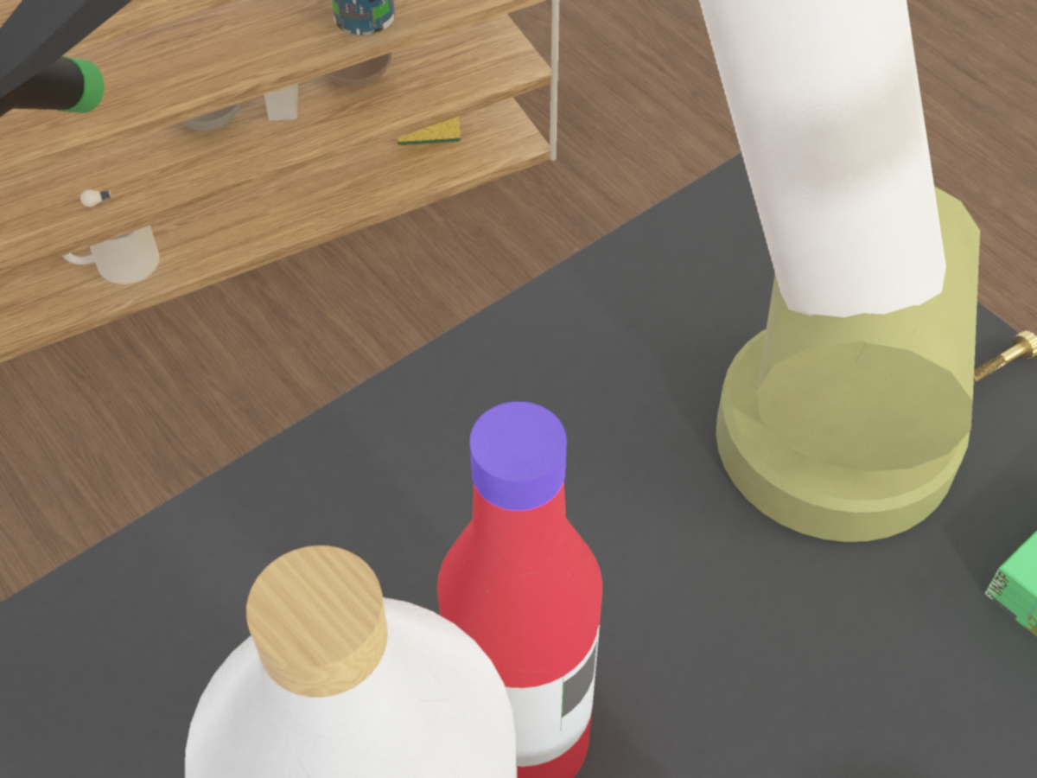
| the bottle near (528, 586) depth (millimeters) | 466 |
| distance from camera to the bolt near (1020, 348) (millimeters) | 730 |
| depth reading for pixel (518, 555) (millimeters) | 455 |
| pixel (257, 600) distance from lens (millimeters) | 306 |
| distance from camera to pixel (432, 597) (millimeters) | 655 |
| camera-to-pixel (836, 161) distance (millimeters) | 513 |
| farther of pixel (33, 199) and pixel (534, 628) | pixel (33, 199) |
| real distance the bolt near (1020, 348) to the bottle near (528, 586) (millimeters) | 382 |
